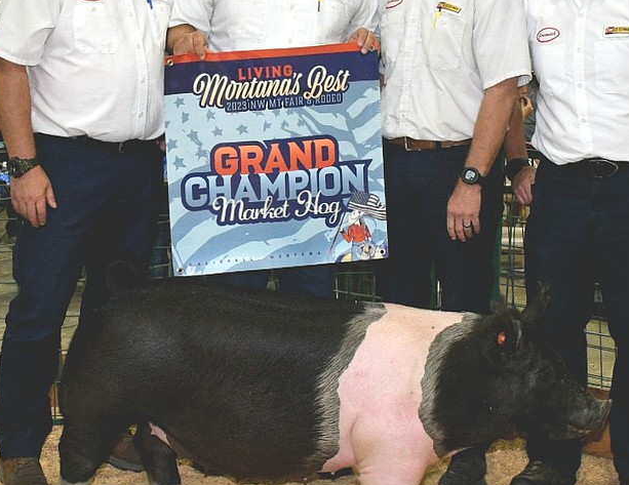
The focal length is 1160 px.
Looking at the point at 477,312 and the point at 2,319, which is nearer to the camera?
the point at 477,312

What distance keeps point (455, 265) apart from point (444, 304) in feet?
0.49

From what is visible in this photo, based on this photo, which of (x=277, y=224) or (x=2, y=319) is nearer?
(x=277, y=224)

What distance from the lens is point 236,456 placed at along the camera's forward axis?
3.27 metres

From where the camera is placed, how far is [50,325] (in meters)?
3.52

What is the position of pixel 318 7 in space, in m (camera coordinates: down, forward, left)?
(-0.72, 3.53, -0.01)

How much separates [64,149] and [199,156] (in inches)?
15.8

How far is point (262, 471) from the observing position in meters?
3.31

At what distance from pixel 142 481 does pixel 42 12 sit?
1579mm

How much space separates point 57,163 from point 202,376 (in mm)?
784

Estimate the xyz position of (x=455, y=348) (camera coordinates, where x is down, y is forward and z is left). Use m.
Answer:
(0.29, 3.18, -0.38)

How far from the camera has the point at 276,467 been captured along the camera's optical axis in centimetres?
329

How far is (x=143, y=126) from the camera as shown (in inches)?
136

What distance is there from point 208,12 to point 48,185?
2.37 ft

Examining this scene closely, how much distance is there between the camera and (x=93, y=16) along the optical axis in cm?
335

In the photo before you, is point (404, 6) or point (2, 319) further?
point (2, 319)

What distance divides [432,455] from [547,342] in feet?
1.50

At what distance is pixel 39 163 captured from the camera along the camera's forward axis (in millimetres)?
3374

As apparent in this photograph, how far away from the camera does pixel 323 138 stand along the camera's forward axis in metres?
3.52

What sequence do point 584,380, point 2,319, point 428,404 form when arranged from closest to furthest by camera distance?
point 428,404 < point 584,380 < point 2,319

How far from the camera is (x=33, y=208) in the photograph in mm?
3373

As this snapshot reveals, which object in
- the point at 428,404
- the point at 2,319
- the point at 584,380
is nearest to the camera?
the point at 428,404

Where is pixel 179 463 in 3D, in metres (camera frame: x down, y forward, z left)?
(0.76, 4.02, 0.47)
